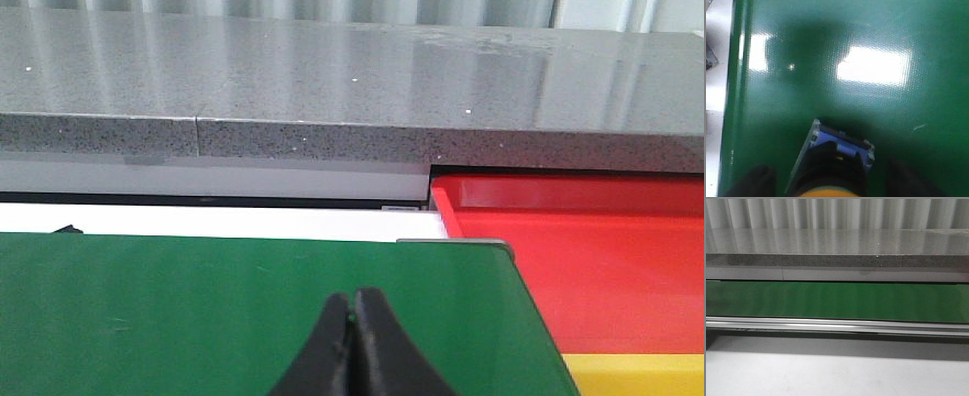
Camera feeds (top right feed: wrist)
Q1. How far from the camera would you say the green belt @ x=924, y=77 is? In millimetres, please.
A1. 180

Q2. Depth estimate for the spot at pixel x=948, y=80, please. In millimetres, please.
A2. 181

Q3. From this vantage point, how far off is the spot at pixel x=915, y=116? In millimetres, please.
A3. 183

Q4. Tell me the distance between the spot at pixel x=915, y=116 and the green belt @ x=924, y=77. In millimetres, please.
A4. 20

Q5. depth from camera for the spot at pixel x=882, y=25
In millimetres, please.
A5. 175

